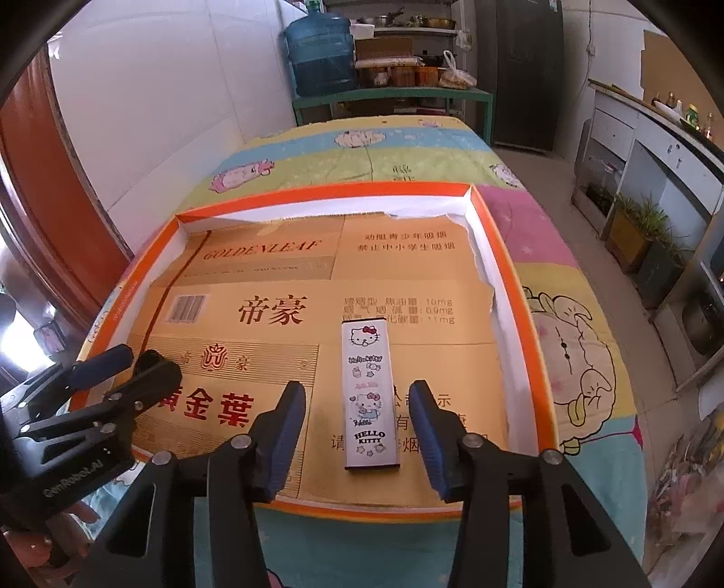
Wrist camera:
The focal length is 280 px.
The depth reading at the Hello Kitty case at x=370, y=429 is 12 cm.
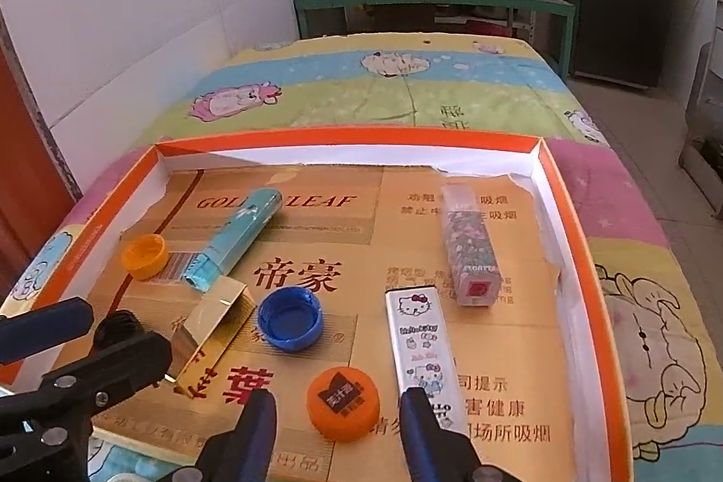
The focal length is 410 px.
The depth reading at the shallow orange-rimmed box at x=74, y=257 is 22 cm.
